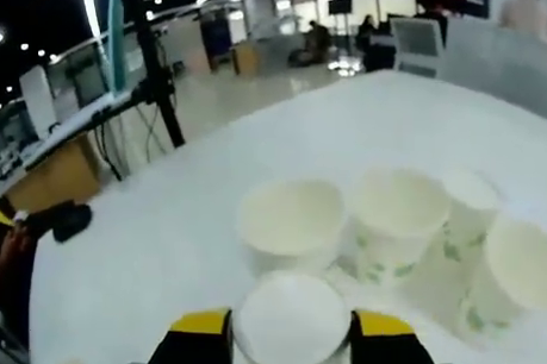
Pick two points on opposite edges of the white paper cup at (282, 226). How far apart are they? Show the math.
Physical span ≈ 6.5 cm
Endpoints: (238, 228), (342, 225)
Span in pixels = √((342 - 238)² + (228 - 225)²) = 104 px
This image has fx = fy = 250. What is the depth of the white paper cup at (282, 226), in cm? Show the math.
Distance = focal length × physical span / span in pixels = 250 × 6.5 / 104 = 15.6 cm
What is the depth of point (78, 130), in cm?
32.6
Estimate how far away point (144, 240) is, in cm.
28.3
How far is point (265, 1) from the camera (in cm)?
425.5
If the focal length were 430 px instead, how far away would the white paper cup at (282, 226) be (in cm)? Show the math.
Distance = focal length × physical span / span in pixels = 430 × 6.5 / 104 = 26.9 cm
